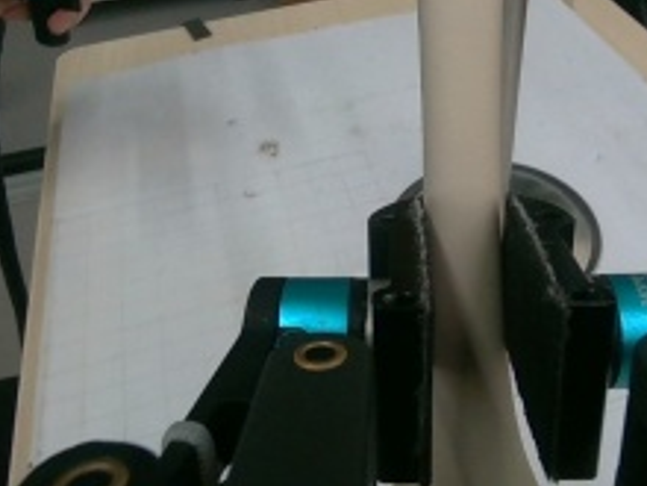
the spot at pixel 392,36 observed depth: 63.3 centimetres
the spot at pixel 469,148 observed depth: 9.6 centimetres
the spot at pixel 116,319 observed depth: 42.8 centimetres
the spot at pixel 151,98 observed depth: 60.4 centimetres
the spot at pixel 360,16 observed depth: 69.7 centimetres
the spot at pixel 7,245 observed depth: 61.5 centimetres
